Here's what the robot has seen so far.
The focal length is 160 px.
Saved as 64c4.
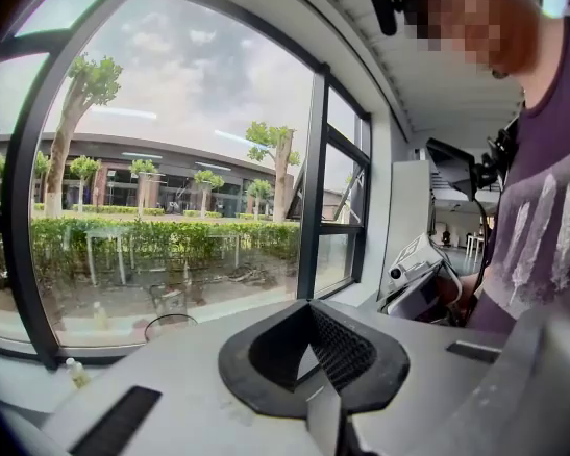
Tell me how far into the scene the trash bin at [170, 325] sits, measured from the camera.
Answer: Approx. 69.7 centimeters.
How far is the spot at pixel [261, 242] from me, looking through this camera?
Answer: Approx. 98.9 centimeters.
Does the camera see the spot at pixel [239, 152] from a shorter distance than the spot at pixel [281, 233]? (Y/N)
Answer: Y.
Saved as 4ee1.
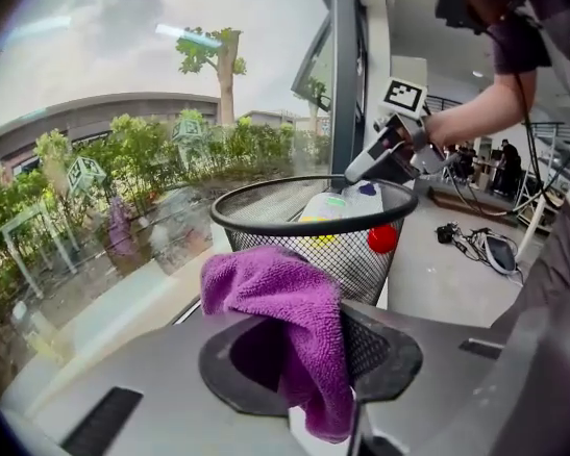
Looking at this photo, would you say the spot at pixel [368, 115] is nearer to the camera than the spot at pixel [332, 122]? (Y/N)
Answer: N.
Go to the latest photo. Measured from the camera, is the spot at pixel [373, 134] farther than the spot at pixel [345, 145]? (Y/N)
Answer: Y.
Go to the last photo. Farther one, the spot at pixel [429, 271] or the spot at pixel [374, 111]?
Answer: The spot at pixel [374, 111].
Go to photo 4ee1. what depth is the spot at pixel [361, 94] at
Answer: Approx. 113.5 centimeters.
